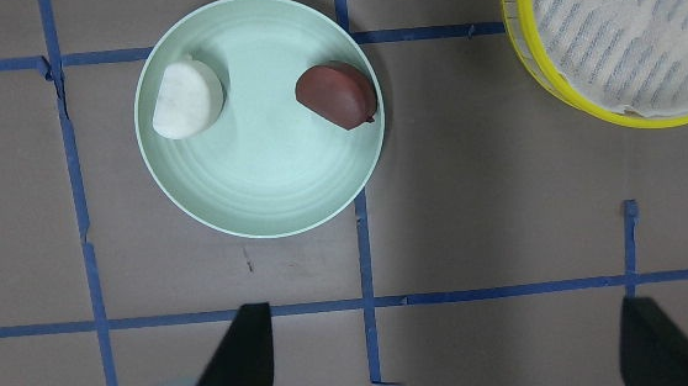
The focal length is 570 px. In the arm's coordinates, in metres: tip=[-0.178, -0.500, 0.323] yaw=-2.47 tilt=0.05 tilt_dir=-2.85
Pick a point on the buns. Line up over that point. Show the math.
Buns: pixel (335, 93)
Spot straight below the gripper: (398, 128)
Error right in the picture ≈ -0.049 m
Error up in the picture ≈ 0.036 m
Picture right, in the arm's axes = (cos(yaw), sin(yaw)) = (cos(-2.47), sin(-2.47)) = (-0.783, -0.622)
Picture up, in the arm's axes = (-sin(yaw), cos(yaw)) = (0.622, -0.783)
Move = error right · picture right + error up · picture up = -0.049 · (-0.783, -0.622) + 0.036 · (0.622, -0.783) = (0.061, 0.002) m
New position = tip + move = (-0.178, -0.500) + (0.061, 0.002) = (-0.117, -0.498) m
Distance to move = √(0.061² + 0.002²) = 0.061 m
Lined up before the move (within 0.02 m)? 0.061 ≥ 0.02, so no
